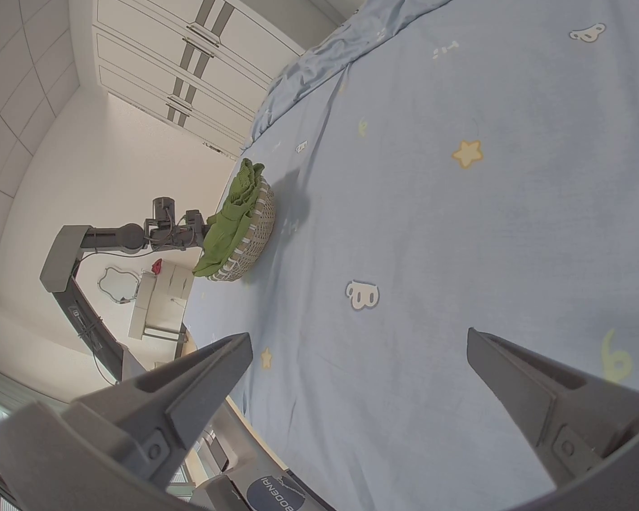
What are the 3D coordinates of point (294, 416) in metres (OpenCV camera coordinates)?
(-0.040, 0.223, 0.298)

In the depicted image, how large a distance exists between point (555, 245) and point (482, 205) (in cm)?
7.6

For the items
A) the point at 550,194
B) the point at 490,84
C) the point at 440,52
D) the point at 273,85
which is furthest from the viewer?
the point at 273,85

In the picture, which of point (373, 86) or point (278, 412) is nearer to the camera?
point (278, 412)

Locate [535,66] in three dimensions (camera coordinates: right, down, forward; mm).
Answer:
(242, -210, 140)

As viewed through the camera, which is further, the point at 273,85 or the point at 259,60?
the point at 259,60

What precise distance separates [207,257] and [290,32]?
127.2 centimetres

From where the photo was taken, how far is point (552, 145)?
0.130 metres

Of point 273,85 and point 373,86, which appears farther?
point 273,85

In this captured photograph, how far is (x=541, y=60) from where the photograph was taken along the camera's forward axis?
13.3 cm

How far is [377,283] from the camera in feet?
0.846

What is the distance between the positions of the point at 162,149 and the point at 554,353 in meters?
3.055

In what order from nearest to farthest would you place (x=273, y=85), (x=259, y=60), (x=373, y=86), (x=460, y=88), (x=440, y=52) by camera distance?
(x=460, y=88), (x=440, y=52), (x=373, y=86), (x=273, y=85), (x=259, y=60)

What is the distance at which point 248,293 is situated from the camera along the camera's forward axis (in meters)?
0.523

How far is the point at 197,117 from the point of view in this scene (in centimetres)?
177.7

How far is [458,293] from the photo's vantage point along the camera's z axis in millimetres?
182

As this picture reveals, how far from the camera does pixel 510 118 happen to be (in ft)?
0.543

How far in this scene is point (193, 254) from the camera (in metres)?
3.286

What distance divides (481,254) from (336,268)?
18.6 centimetres

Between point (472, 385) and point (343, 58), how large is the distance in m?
0.788

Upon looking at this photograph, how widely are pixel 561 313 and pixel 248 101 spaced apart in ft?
6.403

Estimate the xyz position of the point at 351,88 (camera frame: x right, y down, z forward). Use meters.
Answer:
(0.067, -0.394, 0.464)

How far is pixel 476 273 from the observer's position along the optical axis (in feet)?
0.568
